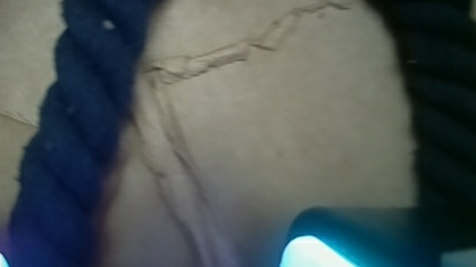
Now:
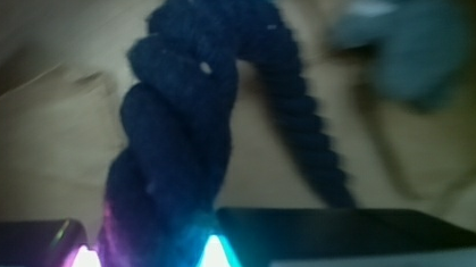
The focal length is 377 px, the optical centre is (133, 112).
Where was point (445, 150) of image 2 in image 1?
out of view
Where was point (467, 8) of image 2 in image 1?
out of view
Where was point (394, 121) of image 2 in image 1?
out of view
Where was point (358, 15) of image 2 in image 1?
out of view
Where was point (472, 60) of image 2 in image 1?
out of view
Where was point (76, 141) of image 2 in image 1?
[35, 40]
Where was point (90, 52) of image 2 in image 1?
out of view
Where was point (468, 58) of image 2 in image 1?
out of view
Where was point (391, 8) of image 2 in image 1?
out of view
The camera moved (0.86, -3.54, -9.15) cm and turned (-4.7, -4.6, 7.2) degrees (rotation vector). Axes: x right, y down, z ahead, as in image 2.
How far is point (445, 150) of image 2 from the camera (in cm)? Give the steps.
In image 1: out of view, so can't triangulate
Depth ≈ 16.1 cm
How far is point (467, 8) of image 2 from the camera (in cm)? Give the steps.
In image 1: out of view, so can't triangulate
Depth ≈ 15.1 cm
